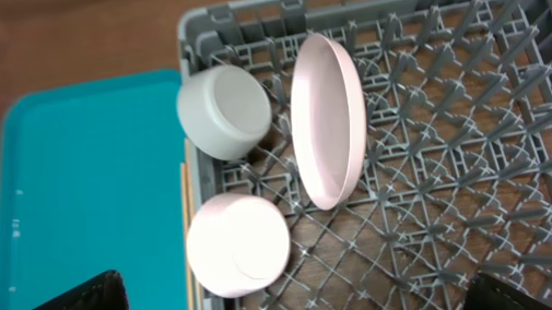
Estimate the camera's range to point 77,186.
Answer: 0.536 meters
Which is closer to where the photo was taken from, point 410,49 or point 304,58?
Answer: Point 304,58
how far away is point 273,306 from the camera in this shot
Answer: 0.439 meters
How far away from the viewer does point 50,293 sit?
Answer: 0.499 meters
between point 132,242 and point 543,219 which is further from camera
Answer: Point 132,242
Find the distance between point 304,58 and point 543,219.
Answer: 0.353 meters
